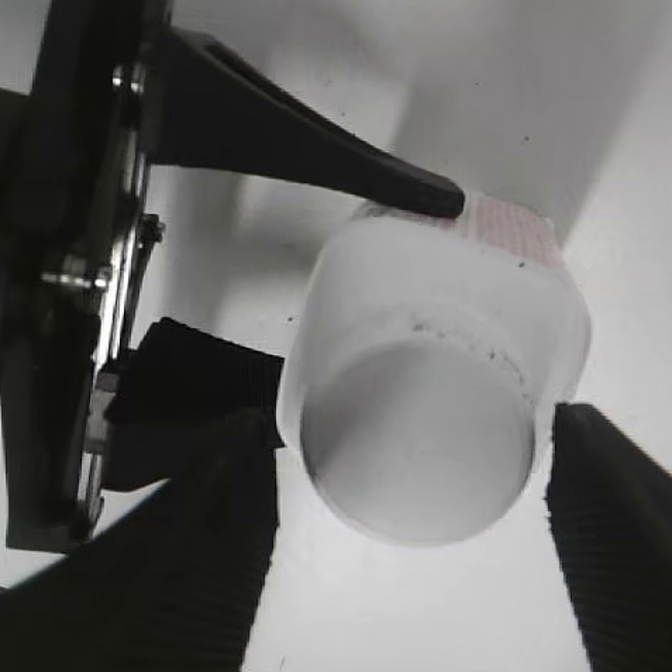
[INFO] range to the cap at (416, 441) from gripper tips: 1.3 centimeters
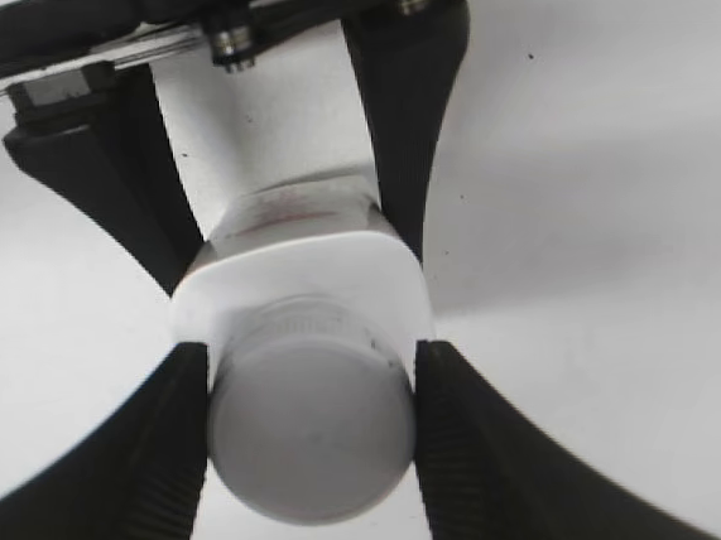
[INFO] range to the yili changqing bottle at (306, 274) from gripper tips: 2.4 centimeters
